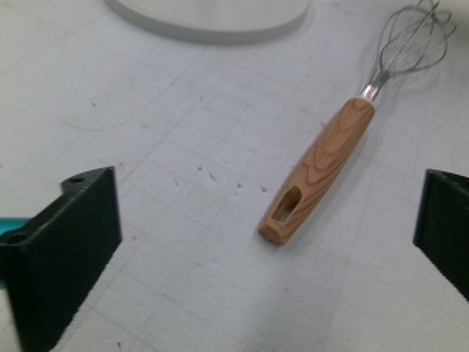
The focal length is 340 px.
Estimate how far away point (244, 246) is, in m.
0.169
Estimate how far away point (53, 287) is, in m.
0.067
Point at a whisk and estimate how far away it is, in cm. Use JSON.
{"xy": [418, 27], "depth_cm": 36.2}
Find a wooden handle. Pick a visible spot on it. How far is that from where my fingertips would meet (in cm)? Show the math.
Where the fingertips would meet: pixel (265, 185), depth ≈ 11.2 cm
Wooden handle: pixel (307, 182), depth ≈ 17.9 cm
Ahead = object depth - fingertip depth = 17.9 - 11.2 = 6.7 cm
Right of the fingertips ≈ 2.9 cm
Down from the fingertips ≈ 0.2 cm
Straight-line distance = sqrt(ahead^2 + right^2 + down^2) = sqrt(6.7^2 + 2.9^2 + 0.2^2) = 7.3 cm
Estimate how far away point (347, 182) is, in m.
0.206
